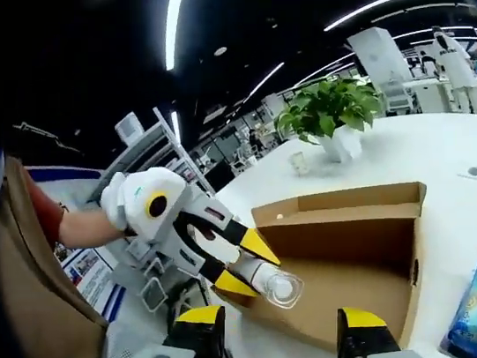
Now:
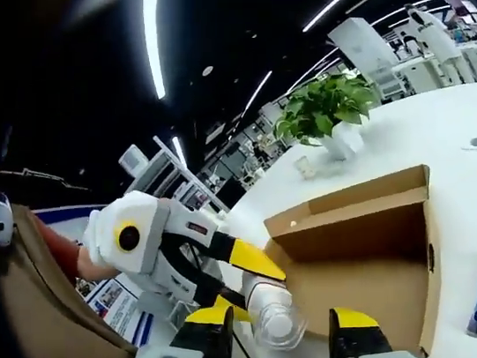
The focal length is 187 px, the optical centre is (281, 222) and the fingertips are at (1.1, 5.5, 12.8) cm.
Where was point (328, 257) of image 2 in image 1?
[311, 255]
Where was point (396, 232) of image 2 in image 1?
[383, 242]
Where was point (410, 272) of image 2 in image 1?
[392, 284]
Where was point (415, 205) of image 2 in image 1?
[406, 219]
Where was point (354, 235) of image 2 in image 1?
[341, 238]
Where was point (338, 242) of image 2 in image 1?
[323, 243]
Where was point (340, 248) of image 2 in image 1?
[325, 248]
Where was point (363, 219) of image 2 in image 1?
[352, 224]
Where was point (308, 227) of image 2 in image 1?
[295, 223]
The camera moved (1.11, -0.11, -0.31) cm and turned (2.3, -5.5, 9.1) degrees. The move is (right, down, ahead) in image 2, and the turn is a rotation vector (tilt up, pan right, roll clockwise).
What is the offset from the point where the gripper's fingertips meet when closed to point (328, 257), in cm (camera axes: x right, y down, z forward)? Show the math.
Same point in image 1: (311, 255)
Lens distortion: small
With the camera's turn undone = (311, 255) rotated by (-2.3, 5.5, -9.1) degrees = (336, 257)
Disparity in x = 336 - 328 = 8 px, too small to triangulate
Depth ≈ 33.5 cm
Right of the camera ≈ 8.7 cm
Down from the camera ≈ 6.4 cm
From the fingertips = (right, down, depth) - fingertips = (8.7, 6.4, 33.5) - (1.1, 5.5, 12.8) = (7.6, 0.9, 20.7) cm
Between the fingers? no
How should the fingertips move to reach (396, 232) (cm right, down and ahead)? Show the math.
Same point in image 1: (383, 242)
Lens distortion: too large to triangulate
Depth ≈ 21.2 cm
Right of the camera ≈ 15.1 cm
Down from the camera ≈ 1.3 cm
From the fingertips = (right, down, depth) - fingertips = (15.1, 1.3, 21.2) - (1.1, 5.5, 12.8) = (14.0, -4.2, 8.4) cm
Between the fingers? no
